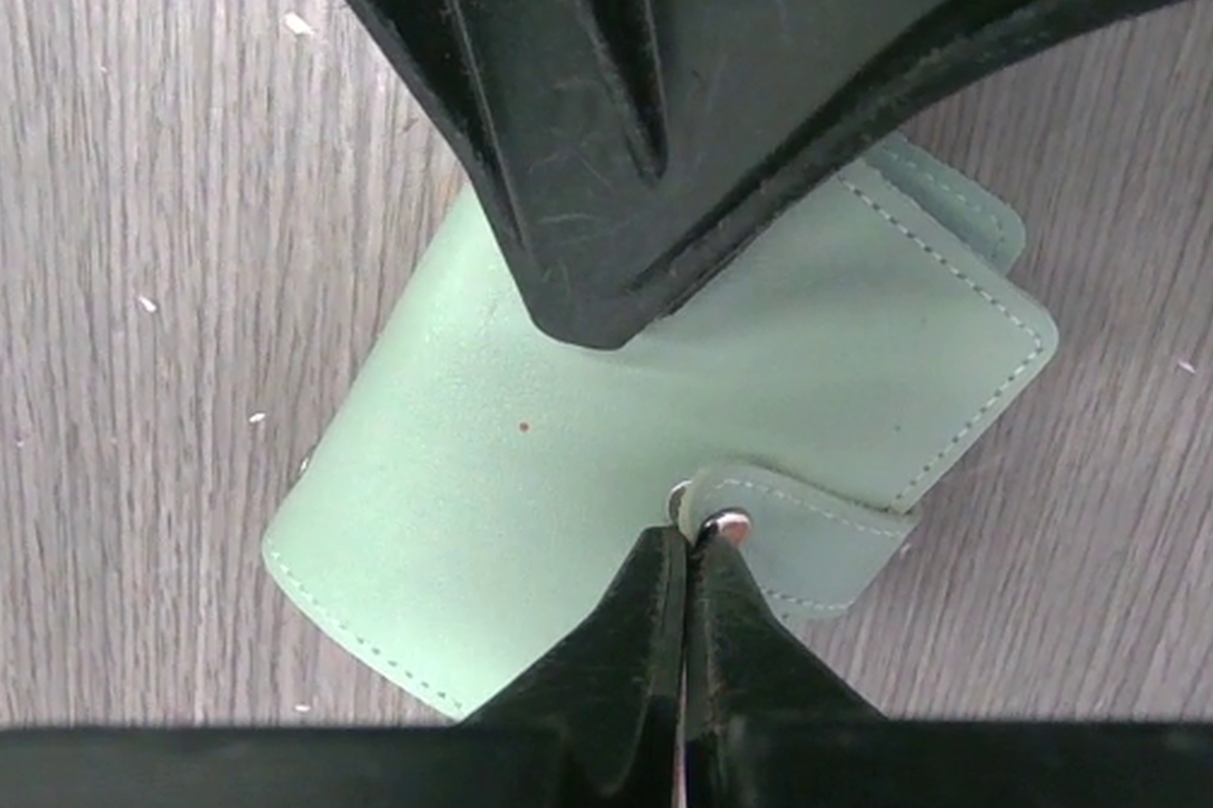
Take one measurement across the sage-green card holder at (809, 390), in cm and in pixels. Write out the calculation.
True size ≈ 11.4 cm
Opposite edges: (287, 501), (1034, 301)
Apparent size = √((1034 - 287)² + (501 - 301)²) = 773 px
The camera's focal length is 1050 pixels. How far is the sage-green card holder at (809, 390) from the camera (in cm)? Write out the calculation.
Depth = focal length · true size / apparent size = 1050 · 11.4 / 773 = 15.5 cm
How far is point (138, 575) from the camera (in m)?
0.18
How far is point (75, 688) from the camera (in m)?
0.19
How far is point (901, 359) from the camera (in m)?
0.14
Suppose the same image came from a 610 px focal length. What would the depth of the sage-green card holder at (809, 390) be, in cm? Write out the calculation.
Depth = focal length · true size / apparent size = 610 · 11.4 / 773 = 9.0 cm
